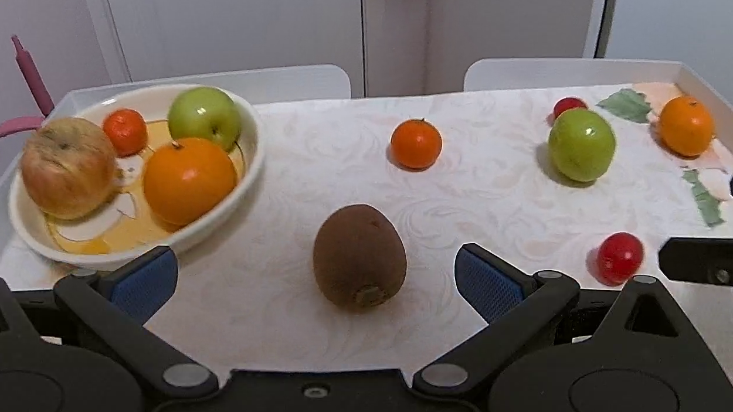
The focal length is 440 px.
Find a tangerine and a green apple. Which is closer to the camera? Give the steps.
Tangerine: pixel (190, 173), depth ≈ 25.0 cm
Green apple: pixel (199, 112), depth ≈ 30.5 cm
Depths: 25.0 < 30.5
Answer: tangerine
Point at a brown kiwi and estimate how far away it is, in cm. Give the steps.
Position in the image: (359, 258)
Edge pixels: (313, 267), (403, 247)
Size in pixels = √((403 − 313)² + (267 − 247)²) = 92 px
Physical size ≈ 4.8 cm
Depth = focal length × physical size ÷ size in pixels = 440 × 4.8 ÷ 92 = 23.0 cm
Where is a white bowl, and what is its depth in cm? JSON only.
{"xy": [153, 99], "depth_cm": 37.1}
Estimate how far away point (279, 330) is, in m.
0.219
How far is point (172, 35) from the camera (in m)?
1.251
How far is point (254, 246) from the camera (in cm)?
26.8
